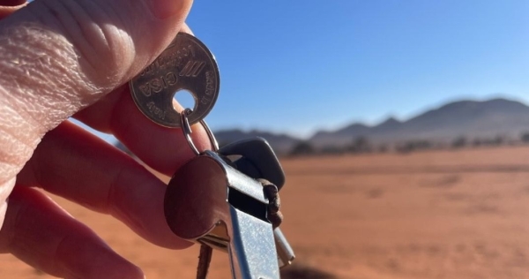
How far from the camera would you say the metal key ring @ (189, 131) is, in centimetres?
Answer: 22.1
